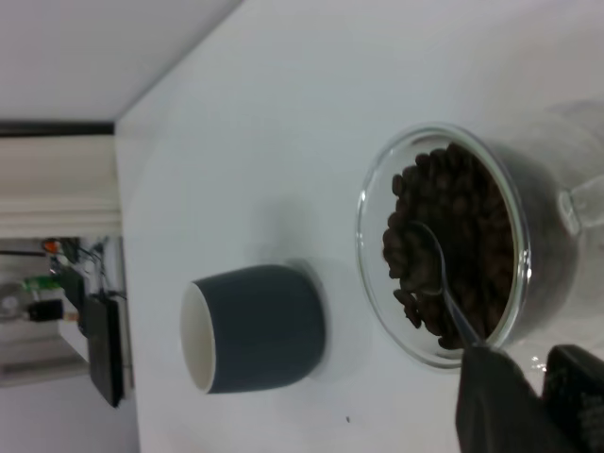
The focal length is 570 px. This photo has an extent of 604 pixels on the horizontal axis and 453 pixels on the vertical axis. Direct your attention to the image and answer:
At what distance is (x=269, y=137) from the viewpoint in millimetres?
475

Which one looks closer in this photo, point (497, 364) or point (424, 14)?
point (497, 364)

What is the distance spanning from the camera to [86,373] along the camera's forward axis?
2.656m

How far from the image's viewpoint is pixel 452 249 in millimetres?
208

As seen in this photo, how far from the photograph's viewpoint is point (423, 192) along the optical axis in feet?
0.715

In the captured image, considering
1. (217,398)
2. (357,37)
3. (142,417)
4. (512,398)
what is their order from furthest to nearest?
(142,417), (217,398), (357,37), (512,398)

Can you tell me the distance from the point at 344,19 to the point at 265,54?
0.112 m

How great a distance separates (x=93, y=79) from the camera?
0.713 m

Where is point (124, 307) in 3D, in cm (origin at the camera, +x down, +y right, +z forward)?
(18.3, -41.7, 139.3)

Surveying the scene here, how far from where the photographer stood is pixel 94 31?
561 millimetres

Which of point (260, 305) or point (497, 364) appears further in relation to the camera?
point (260, 305)

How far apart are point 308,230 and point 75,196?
644mm

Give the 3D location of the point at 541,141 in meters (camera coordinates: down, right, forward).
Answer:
(-0.039, 0.106, 0.251)

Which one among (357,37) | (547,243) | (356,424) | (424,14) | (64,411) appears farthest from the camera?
(64,411)

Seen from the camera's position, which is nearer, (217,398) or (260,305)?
(260,305)

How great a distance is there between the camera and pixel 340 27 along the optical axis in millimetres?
375

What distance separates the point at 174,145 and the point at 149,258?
0.214 metres

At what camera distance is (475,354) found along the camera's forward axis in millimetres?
120

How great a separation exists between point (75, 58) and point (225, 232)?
0.866ft

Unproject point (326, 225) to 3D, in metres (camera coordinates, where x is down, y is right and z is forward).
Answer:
(-0.005, 0.021, 0.411)

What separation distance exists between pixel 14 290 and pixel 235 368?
8.388 feet

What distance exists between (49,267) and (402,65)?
245.7 centimetres

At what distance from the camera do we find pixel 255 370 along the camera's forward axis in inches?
15.42
